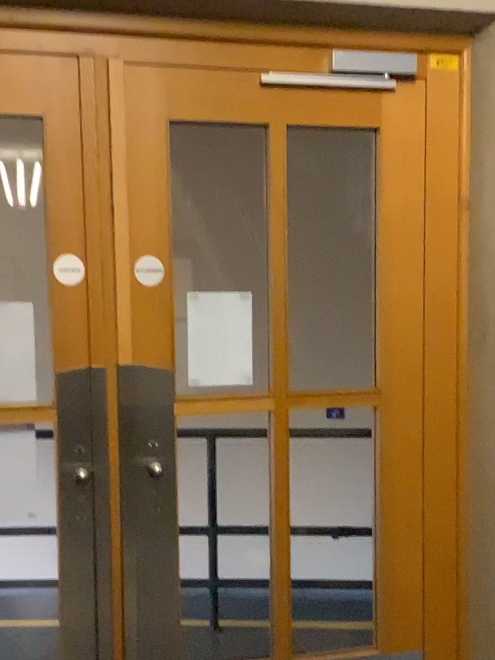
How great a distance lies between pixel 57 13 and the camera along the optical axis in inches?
114

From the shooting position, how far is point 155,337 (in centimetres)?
310

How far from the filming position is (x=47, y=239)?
3.01 meters

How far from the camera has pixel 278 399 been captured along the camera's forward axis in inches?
126

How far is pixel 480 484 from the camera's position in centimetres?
324

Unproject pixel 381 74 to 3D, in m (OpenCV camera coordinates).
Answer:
(0.43, -0.81, 3.23)

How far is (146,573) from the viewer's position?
311 cm

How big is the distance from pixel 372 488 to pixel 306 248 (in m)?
1.88

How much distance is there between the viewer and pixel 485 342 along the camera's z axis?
3.20 metres

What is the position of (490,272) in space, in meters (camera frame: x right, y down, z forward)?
(0.77, -0.18, 3.18)

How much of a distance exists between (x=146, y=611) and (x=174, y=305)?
964 mm

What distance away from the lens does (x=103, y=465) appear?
10.1ft

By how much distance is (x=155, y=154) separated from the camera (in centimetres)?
308

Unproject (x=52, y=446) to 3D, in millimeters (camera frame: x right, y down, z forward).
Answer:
(-589, 352, 3030)
